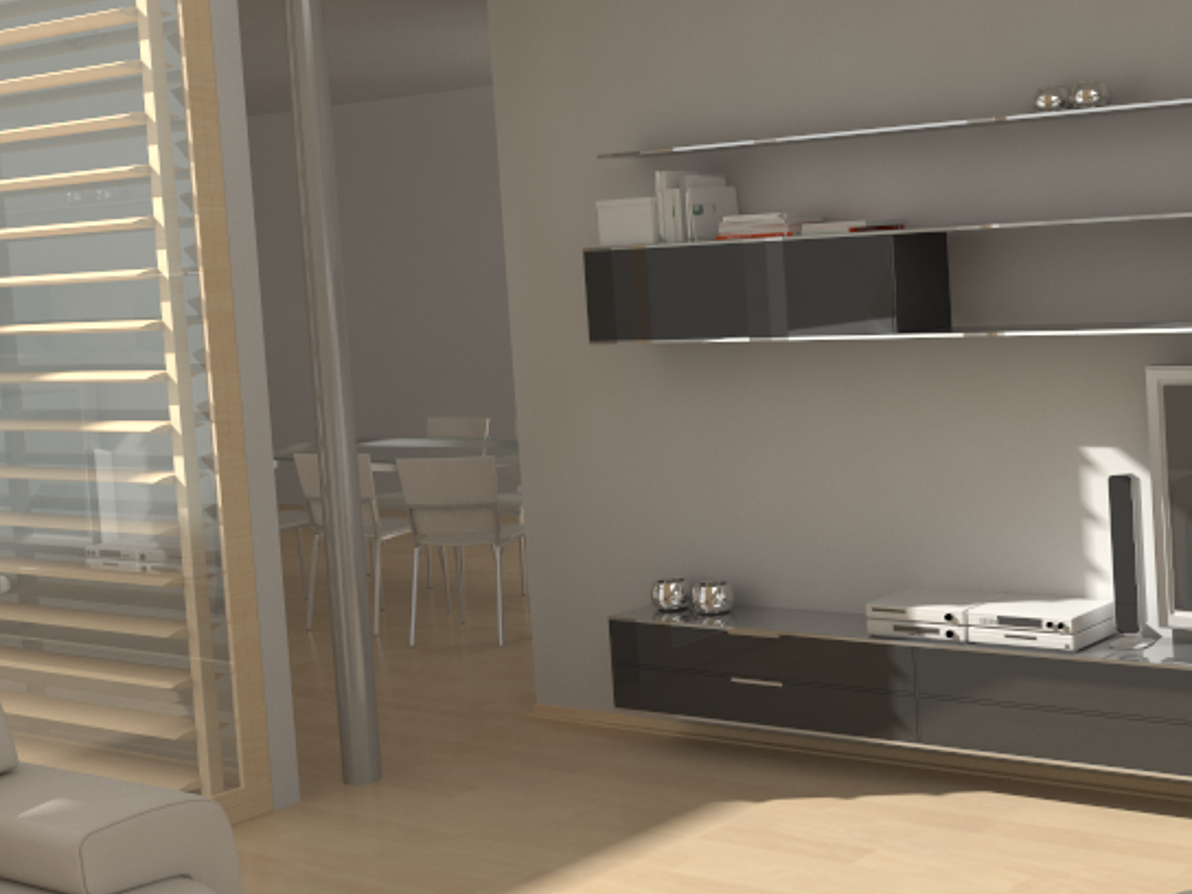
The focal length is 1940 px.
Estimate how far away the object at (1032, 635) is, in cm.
559.2
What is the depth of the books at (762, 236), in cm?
598.8
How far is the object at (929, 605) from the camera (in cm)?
578.6
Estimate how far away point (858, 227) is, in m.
5.817
